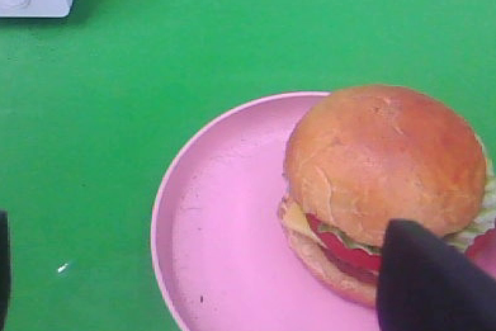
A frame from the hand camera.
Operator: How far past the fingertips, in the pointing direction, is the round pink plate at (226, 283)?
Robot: In the gripper's forward direction, the gap from the tips to the round pink plate at (226, 283) measures 210 millimetres.
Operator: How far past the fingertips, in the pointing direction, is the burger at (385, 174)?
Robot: In the gripper's forward direction, the gap from the tips to the burger at (385, 174) measures 181 millimetres.
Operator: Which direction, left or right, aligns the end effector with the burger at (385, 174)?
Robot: From the hand's current position, the burger at (385, 174) is to the right.
